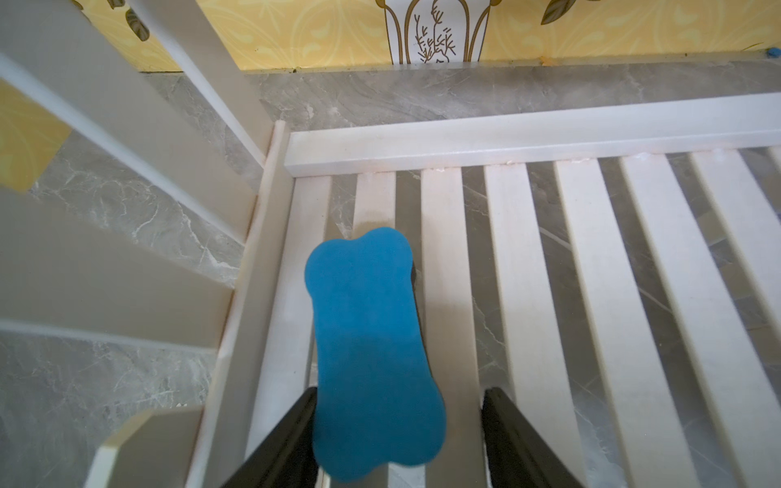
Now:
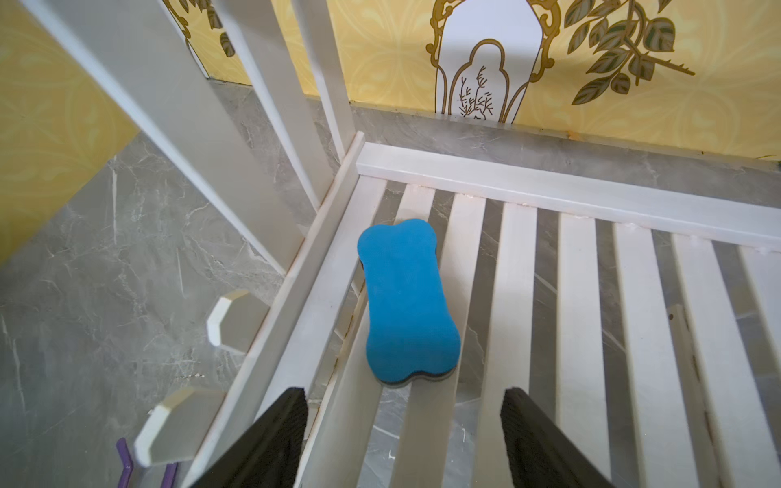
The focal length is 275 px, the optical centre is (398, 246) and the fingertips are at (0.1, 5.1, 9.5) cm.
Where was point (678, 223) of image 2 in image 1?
[693, 139]
